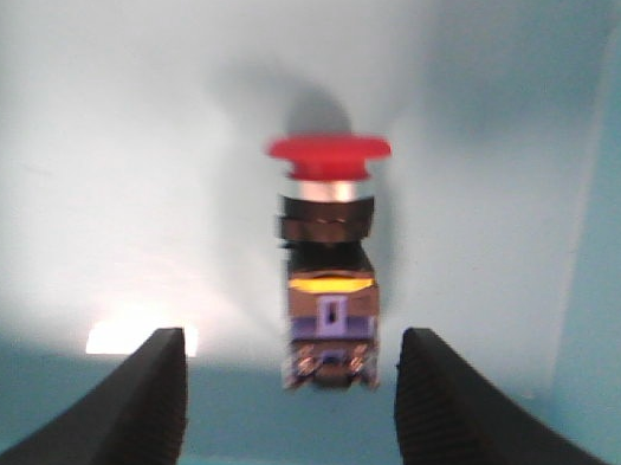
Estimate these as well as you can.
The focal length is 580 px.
[request] Is pixel x=91, y=12 farther from the camera than pixel x=221, y=353, or is it the other way around?
[reply] Pixel x=221, y=353 is the farther one.
[request] Tell me the distance from the camera to pixel x=392, y=256. Answer in centimetres.
[reply] 22.3 cm or so.
[request] depth of pixel x=211, y=421
Answer in centimetres.
[reply] Estimated at 23.5 cm.
[request] Please report the distance between the lens and pixel x=551, y=21. Answer in centimetres.
[reply] I'd estimate 20.4 cm.
[request] Tell me the distance from the viewpoint to pixel x=213, y=334. Answer in centimetres.
[reply] It's roughly 22.7 cm from the lens.
[request] How far back from the lens is pixel x=246, y=65? Answer in centimetres.
[reply] That's 20.3 cm.
